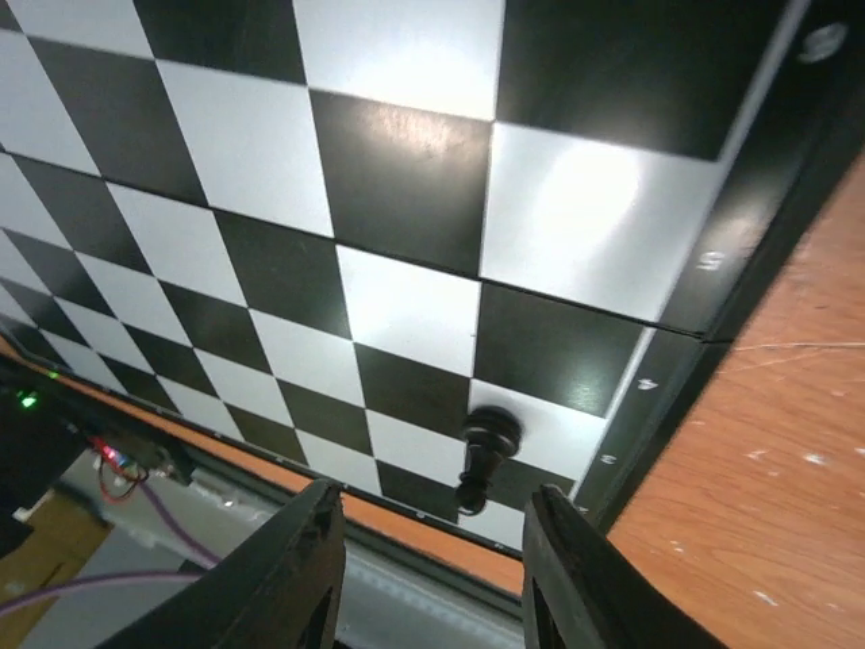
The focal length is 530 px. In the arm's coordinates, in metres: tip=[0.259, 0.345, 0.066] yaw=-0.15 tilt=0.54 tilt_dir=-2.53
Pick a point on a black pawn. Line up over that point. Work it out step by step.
Black pawn: pixel (491, 429)
Going straight down, the gripper lands at: (503, 358)
Offset right in the image ≈ 0.000 m
Offset up in the image ≈ -0.021 m
Image right, in the arm's axes = (cos(yaw), sin(yaw)) = (cos(-0.15), sin(-0.15)) = (0.989, -0.149)
Image up, in the arm's axes = (-sin(yaw), cos(yaw)) = (0.149, 0.989)
Move = offset right × image right + offset up × image up = 0.000 × (0.989, -0.149) + (-0.021) × (0.149, 0.989) = (-0.003, -0.021) m
New position = tip + move = (0.259, 0.345) + (-0.003, -0.021) = (0.256, 0.324) m
Length of the move = √((-0.003)² + (-0.021)²) = 0.021 m
Lined up already (within 0.02 m)? 0.021 ≥ 0.02, so no
